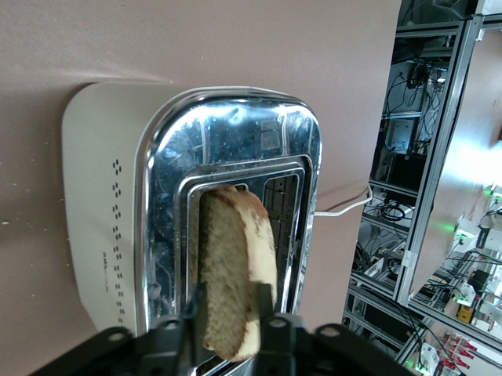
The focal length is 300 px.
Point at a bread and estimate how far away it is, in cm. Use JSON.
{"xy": [235, 273], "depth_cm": 16.1}
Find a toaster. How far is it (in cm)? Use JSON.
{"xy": [118, 212], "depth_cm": 17.2}
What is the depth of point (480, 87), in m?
1.22
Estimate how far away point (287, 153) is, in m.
0.21
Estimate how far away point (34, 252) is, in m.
0.28
